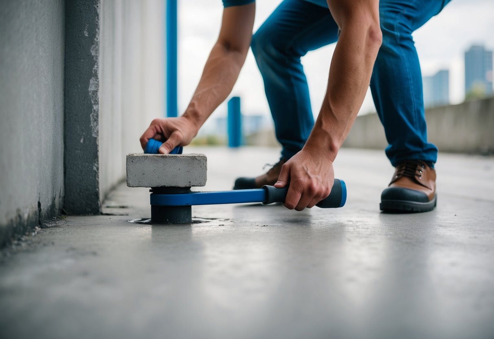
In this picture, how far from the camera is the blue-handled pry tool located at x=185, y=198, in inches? Somewhere near 51.6 in.
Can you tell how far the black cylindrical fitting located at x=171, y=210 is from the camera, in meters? About 1.349 m.
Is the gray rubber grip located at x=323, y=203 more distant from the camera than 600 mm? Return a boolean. True
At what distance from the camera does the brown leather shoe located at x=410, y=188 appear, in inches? Looks like 62.2 in.
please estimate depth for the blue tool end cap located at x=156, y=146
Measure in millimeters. Maybe 1392 mm.
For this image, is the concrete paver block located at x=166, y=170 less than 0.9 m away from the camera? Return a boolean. False
